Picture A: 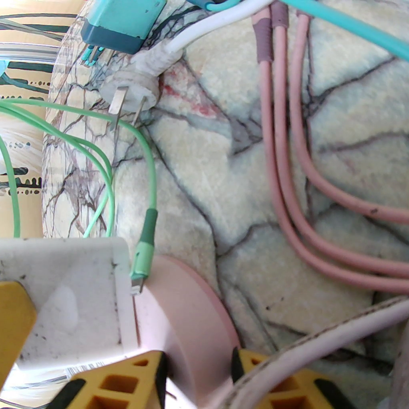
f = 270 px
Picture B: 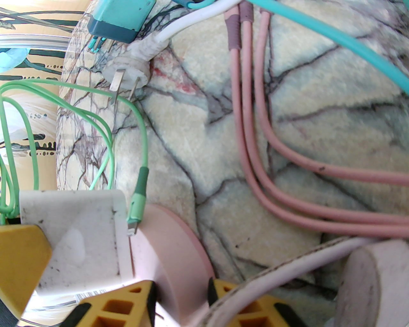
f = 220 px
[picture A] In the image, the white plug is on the left.
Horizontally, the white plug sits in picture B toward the left.
